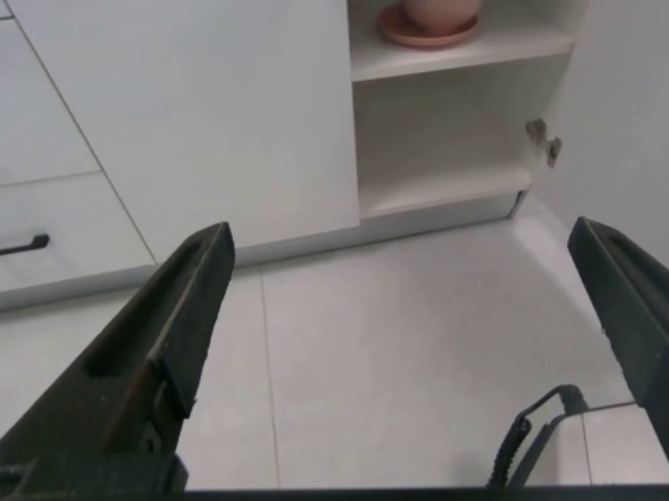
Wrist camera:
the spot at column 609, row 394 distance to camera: 71.9 cm
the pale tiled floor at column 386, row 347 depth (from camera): 81.4 cm
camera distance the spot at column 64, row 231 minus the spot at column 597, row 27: 11.1 cm
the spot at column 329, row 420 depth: 73.5 cm
